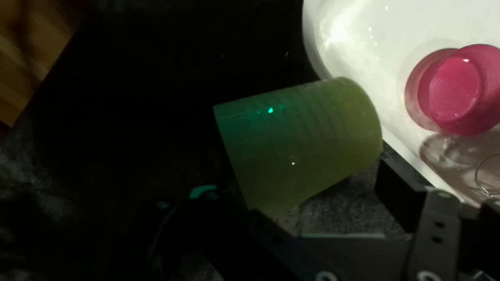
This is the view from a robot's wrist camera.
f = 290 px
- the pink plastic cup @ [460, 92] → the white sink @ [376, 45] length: 145 mm
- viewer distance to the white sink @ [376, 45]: 399 mm
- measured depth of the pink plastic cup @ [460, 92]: 417 mm
